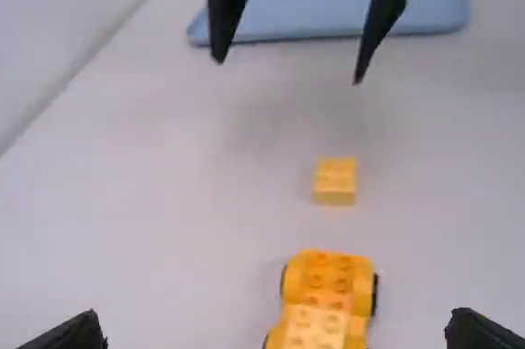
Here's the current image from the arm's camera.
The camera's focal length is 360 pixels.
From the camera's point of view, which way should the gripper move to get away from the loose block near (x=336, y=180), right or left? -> left
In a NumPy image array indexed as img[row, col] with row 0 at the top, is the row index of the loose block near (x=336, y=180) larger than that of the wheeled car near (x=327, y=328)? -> no
